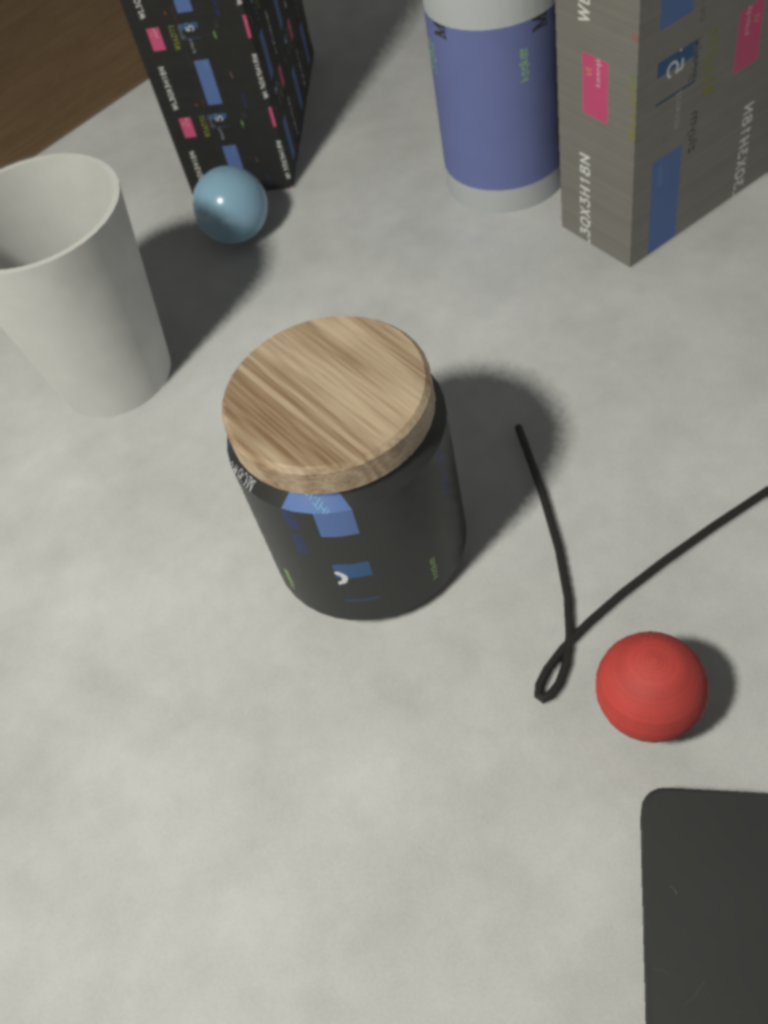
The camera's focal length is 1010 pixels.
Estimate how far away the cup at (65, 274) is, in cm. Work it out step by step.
Actual size: about 12.8 cm
Edges: (32, 158), (107, 416)
Apparent size = sqrt((107 - 32)^2 + (416 - 158)^2) = 269 px
Depth = focal length * actual size / apparent size = 1010 * 12.8 / 269 = 48.1 cm
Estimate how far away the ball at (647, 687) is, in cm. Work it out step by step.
Actual size: about 3.9 cm
Edges: (595, 687), (708, 687)
Apparent size = 708 - 595 = 113 px
Depth = focal length * actual size / apparent size = 1010 * 3.9 / 113 = 34.9 cm
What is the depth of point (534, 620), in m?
0.411
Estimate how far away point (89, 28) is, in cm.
235.2
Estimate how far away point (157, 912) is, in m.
0.366
